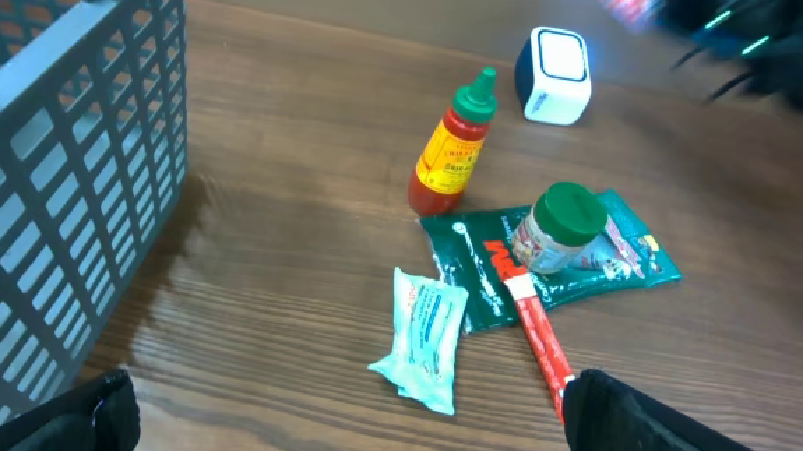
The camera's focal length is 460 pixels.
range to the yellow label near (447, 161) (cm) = 46.2
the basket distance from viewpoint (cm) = 18.7
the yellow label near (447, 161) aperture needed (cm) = 5.4
